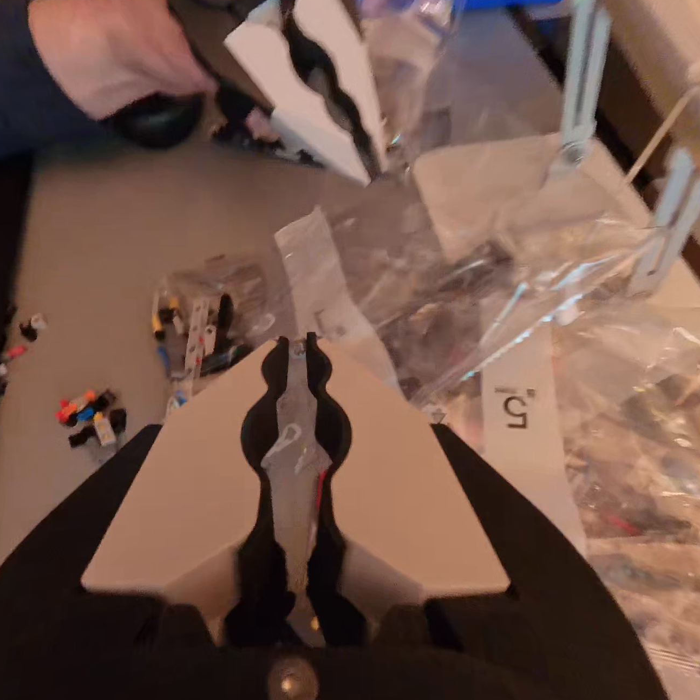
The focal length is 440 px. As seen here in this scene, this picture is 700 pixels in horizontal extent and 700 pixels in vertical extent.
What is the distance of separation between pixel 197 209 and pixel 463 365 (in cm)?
25.2

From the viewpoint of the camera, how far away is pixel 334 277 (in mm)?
304

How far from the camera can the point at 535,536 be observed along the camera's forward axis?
0.073 metres

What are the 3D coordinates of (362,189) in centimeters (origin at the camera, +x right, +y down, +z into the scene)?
(0.6, -13.4, 38.6)

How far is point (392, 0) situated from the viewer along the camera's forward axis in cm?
42.9

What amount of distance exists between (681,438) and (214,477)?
0.906 feet

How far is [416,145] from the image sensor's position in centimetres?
39.8

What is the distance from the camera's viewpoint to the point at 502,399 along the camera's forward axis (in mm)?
263

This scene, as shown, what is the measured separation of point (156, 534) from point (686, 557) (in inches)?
9.01

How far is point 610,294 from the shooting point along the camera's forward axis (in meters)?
0.312

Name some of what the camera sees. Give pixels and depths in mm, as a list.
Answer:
- grey table (93, 267): 325 mm

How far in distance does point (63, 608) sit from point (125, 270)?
1.051 feet

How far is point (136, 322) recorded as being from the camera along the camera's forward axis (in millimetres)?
304

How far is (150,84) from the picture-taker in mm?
312

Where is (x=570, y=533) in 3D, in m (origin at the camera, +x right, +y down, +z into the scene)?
(0.100, 0.086, 0.210)
